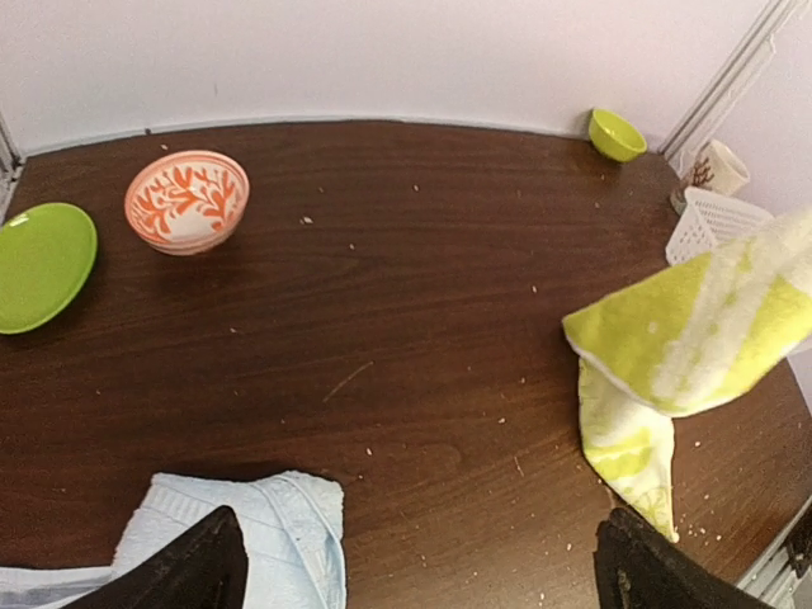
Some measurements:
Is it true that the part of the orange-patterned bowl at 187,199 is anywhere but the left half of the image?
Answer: No.
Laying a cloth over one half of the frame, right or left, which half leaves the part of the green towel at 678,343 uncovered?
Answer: Left.
